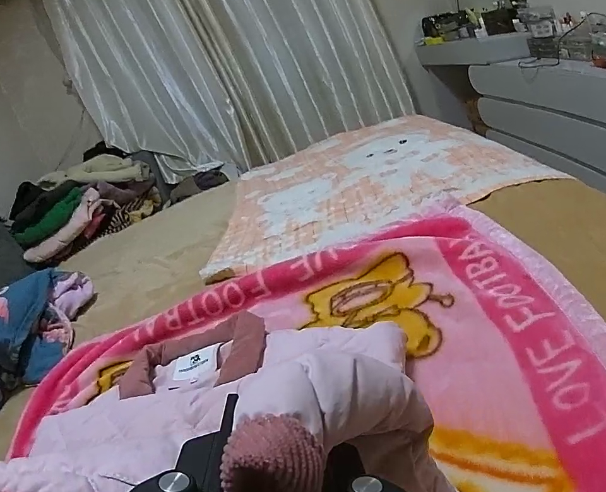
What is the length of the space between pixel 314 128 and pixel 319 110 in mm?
139

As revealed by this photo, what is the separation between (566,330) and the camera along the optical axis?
32.8cm

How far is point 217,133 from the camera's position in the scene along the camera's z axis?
2.499m

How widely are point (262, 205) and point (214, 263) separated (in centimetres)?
32.5

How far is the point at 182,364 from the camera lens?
509 mm

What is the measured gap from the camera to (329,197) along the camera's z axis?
950mm

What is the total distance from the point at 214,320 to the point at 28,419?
0.421 metres

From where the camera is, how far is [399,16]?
229.3 cm

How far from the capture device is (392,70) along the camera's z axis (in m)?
2.414

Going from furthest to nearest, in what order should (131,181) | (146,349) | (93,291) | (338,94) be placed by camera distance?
(338,94) → (131,181) → (93,291) → (146,349)

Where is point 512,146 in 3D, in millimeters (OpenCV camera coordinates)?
(1070, -549, 1735)

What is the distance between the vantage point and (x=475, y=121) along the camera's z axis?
2320 millimetres

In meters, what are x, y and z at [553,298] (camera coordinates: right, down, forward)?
(0.289, 0.047, 0.374)

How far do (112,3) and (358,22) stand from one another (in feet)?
5.360

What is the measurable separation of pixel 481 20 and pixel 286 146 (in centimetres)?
156.7

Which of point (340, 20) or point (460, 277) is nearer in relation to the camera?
point (460, 277)

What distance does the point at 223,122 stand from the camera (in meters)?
2.441

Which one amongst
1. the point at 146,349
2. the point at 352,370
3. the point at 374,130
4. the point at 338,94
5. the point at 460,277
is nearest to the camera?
the point at 352,370

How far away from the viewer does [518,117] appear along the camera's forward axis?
1.578 m

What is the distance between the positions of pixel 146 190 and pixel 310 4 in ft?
5.419

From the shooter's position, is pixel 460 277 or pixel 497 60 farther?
pixel 497 60

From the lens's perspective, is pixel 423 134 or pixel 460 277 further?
pixel 423 134

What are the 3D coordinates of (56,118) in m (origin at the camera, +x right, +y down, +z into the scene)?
(-1.774, -1.039, 2.352)
